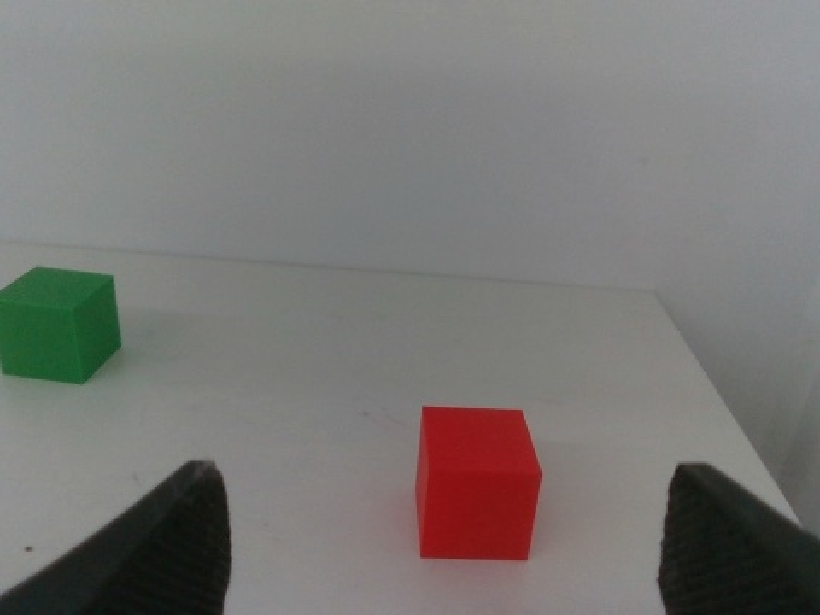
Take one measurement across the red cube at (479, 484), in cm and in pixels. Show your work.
Physical size ≈ 7.0 cm
Edge pixels: (479, 409), (479, 559)
Size in pixels = 559 − 409 = 150 px
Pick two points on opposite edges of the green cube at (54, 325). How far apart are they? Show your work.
Physical size ≈ 7.1 cm
Edge pixels: (54, 269), (54, 380)
Size in pixels = 380 − 269 = 111 px
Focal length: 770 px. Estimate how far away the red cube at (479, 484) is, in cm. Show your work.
Depth = focal length × physical size / size in pixels = 770 × 7.0 / 150 = 35.9 cm
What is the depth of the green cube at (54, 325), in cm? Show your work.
Depth = focal length × physical size / size in pixels = 770 × 7.1 / 111 = 49.3 cm
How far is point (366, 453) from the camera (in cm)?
43.2
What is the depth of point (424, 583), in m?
0.349
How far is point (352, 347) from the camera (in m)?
0.546
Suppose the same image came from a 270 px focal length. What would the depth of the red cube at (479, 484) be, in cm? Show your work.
Depth = focal length × physical size / size in pixels = 270 × 7.0 / 150 = 12.6 cm
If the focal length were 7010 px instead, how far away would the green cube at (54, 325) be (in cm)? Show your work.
Depth = focal length × physical size / size in pixels = 7010 × 7.1 / 111 = 448.4 cm
